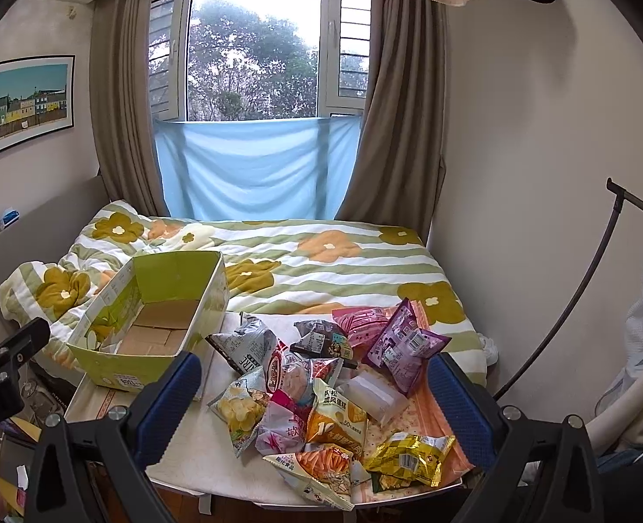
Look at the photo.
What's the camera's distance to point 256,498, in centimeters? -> about 24.8 centimeters
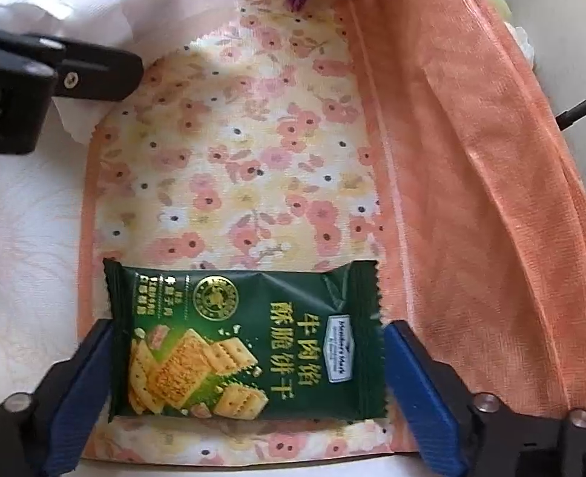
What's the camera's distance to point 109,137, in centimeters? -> about 13.5 centimeters
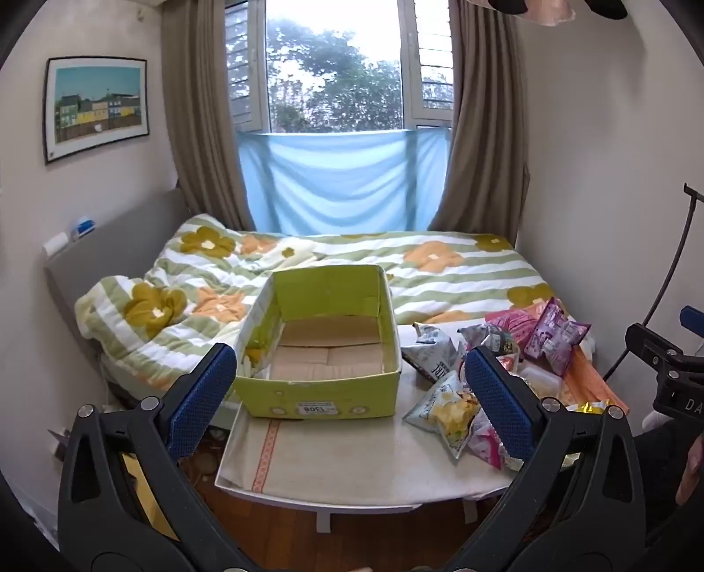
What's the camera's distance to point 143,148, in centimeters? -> about 108.8 centimeters
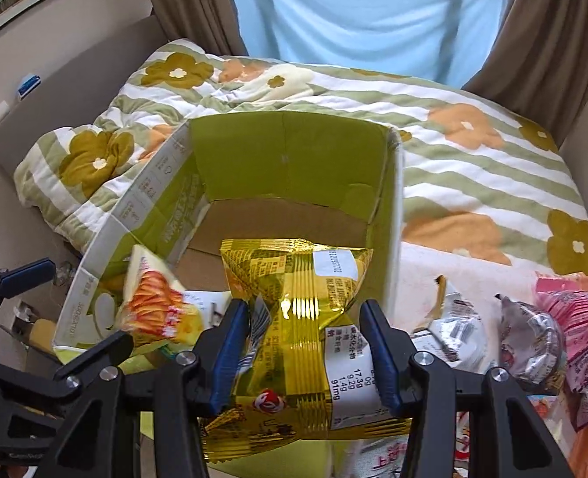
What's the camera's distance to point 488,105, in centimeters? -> about 77.2 centimeters
